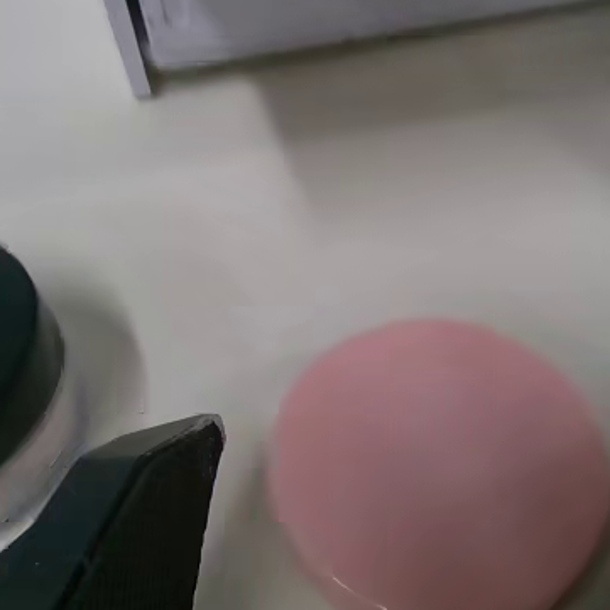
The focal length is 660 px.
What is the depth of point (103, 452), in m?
0.079
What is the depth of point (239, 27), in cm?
16.6
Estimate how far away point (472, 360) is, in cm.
11.6
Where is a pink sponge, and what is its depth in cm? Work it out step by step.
Position in the image: (441, 475)
Edge pixels: (310, 369), (565, 591)
Size in pixels = sqrt((565 - 310)^2 + (591 - 369)^2) = 338 px
Physical size ≈ 5.5 cm
Depth = focal length * physical size / size in pixels = 660 * 5.5 / 338 = 10.7 cm
